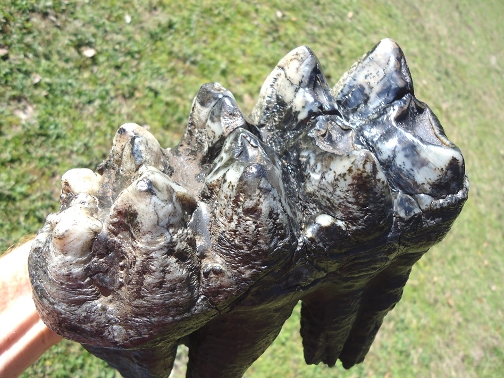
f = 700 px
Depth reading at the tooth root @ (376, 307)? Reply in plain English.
29.6 cm from the camera.
